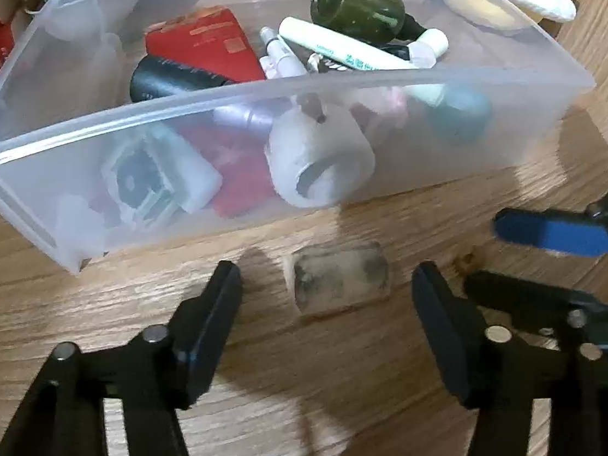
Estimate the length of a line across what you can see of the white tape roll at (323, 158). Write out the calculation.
True span ≈ 3.4 cm
Edge pixels: (271, 178), (359, 126)
Span in the image = √((359 − 271)² + (178 − 126)²) = 102 px
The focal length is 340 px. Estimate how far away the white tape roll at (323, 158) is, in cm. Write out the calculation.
Depth = focal length × true span ÷ span in the image = 340 × 3.4 ÷ 102 = 11.3 cm
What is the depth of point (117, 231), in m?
0.108
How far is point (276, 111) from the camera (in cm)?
8.6
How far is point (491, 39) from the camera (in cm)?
18.9
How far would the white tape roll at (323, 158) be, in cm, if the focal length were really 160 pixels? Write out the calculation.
Depth = focal length × true span ÷ span in the image = 160 × 3.4 ÷ 102 = 5.3 cm
